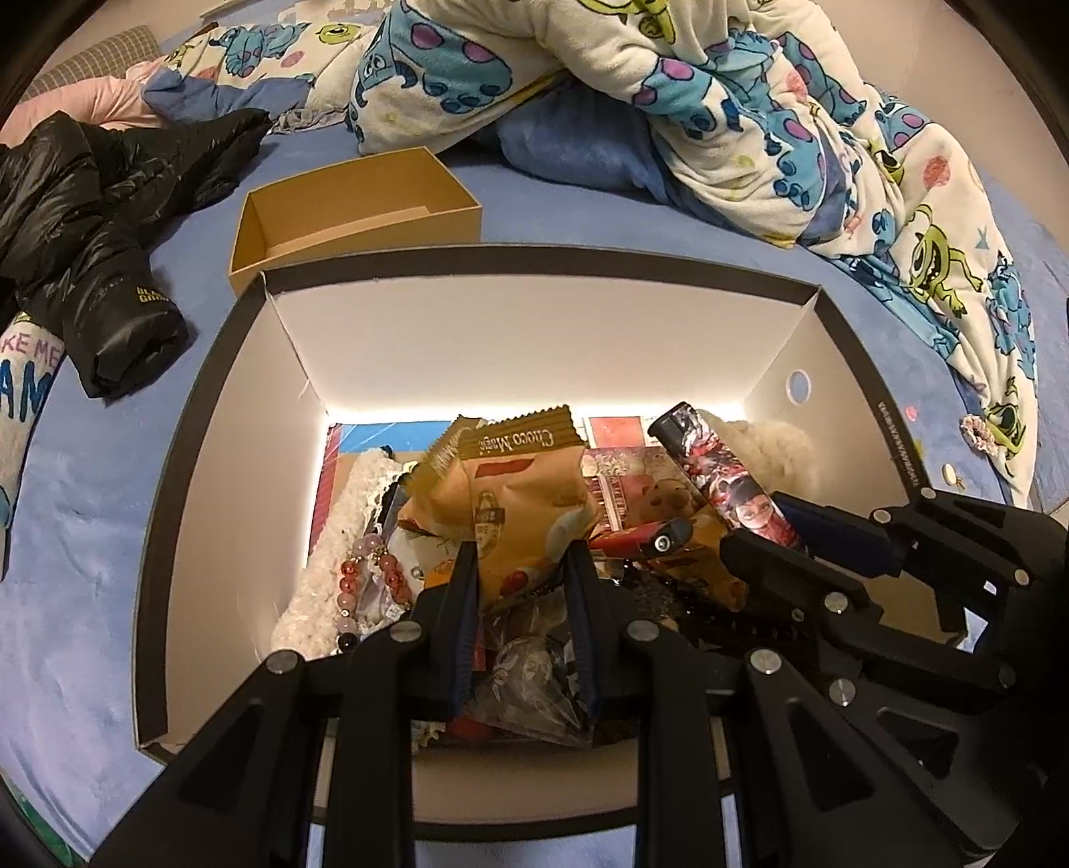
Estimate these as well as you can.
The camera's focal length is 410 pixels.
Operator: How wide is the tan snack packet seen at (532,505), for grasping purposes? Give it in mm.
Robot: 32 millimetres
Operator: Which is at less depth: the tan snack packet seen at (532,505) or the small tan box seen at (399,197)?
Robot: the tan snack packet
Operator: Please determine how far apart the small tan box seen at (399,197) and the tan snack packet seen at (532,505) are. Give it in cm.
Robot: 41.7 centimetres
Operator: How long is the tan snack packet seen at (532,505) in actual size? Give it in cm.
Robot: 4.6 centimetres
